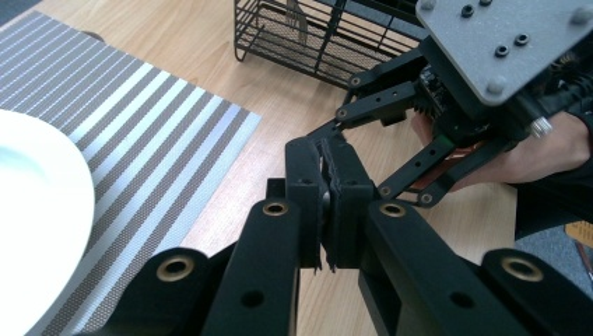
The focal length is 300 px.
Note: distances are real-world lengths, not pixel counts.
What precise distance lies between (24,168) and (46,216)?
48 mm

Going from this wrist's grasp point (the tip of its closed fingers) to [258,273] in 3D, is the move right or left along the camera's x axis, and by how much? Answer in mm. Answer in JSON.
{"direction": "left", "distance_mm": 17}

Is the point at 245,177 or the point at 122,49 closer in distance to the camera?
the point at 245,177

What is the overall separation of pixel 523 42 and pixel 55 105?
379 mm

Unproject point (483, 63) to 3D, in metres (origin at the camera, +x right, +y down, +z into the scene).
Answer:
(0.080, -0.045, 0.130)

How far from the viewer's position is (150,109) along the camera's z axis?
0.32 metres

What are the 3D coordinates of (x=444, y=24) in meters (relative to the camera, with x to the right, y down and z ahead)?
(0.067, -0.065, 0.137)

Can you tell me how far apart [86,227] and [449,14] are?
10.38 inches

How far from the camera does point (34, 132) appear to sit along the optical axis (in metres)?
0.25

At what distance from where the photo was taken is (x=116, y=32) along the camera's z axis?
358 millimetres

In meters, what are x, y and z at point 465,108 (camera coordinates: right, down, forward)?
(0.090, -0.032, 0.161)

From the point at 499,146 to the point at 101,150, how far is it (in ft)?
1.05

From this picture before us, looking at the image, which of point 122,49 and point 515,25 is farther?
point 122,49

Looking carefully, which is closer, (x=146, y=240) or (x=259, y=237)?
(x=259, y=237)

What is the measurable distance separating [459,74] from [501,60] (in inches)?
1.49

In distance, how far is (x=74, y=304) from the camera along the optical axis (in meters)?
0.23

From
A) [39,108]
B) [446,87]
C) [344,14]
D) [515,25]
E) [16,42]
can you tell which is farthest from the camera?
[344,14]

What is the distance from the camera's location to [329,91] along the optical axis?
36.5 centimetres

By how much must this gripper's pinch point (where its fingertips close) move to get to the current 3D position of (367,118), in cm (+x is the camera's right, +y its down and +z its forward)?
(3.7, -3.5, 9.0)

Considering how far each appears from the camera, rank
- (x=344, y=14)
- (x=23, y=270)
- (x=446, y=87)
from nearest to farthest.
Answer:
(x=446, y=87), (x=23, y=270), (x=344, y=14)

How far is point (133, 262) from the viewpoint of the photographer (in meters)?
0.25

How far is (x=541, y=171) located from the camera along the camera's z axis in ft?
0.68

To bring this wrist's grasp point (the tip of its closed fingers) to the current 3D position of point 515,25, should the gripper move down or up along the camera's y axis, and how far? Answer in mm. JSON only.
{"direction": "up", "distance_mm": 60}

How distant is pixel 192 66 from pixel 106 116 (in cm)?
10.7

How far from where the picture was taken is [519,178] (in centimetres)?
20.5

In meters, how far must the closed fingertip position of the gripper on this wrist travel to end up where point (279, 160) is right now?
0.20

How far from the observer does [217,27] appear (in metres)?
0.39
